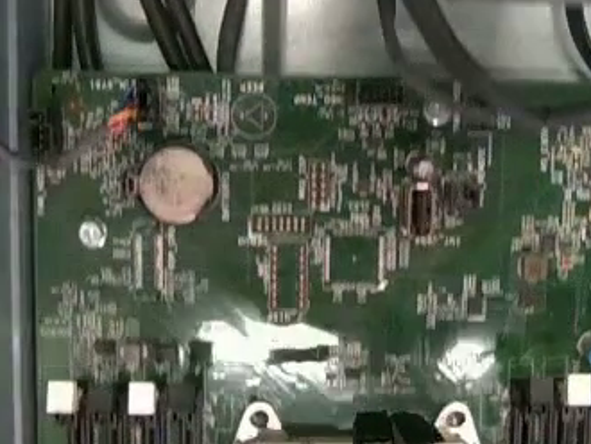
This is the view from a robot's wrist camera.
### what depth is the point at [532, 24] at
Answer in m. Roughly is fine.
The depth is 0.20 metres.

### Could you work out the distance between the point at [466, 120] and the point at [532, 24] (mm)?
I get 39 millimetres.

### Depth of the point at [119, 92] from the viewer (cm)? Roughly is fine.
Estimated at 20 centimetres.

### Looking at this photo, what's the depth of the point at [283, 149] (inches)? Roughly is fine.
Roughly 8 inches from the viewpoint.

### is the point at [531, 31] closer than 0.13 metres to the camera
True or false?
False

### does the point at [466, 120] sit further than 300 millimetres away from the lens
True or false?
False

